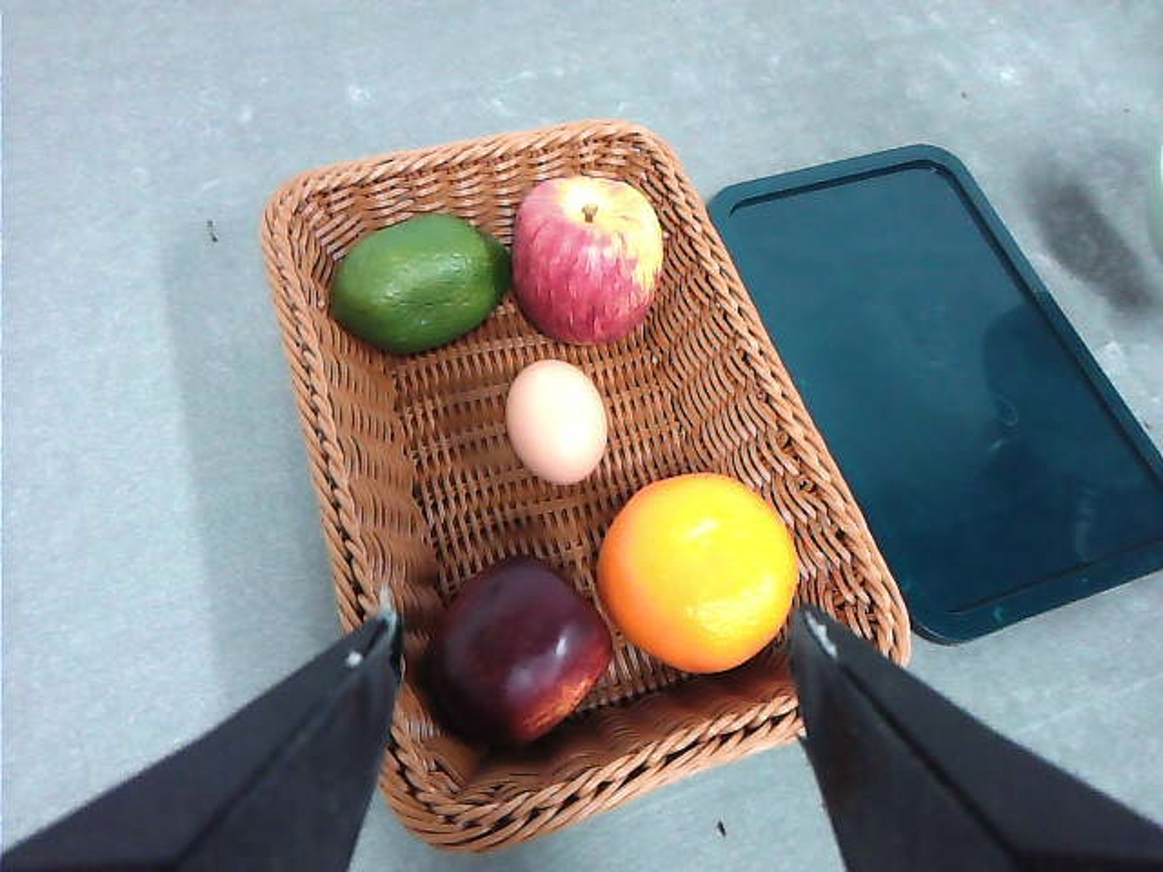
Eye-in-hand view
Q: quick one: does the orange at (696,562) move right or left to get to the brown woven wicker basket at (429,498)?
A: left
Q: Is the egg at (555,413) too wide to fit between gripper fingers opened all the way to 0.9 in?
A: yes
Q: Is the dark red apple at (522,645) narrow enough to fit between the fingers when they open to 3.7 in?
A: yes
